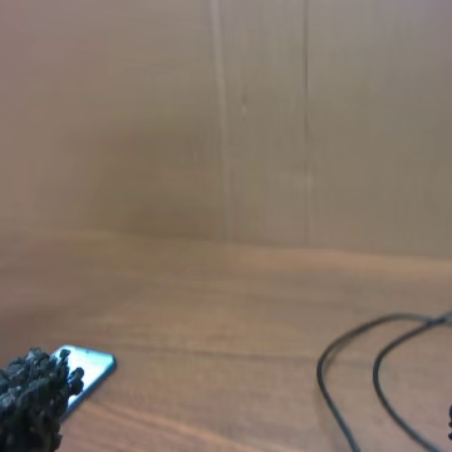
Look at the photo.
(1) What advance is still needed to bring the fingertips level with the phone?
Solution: Approx. 249 mm.
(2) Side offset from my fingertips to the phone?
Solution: Left: 175 mm.
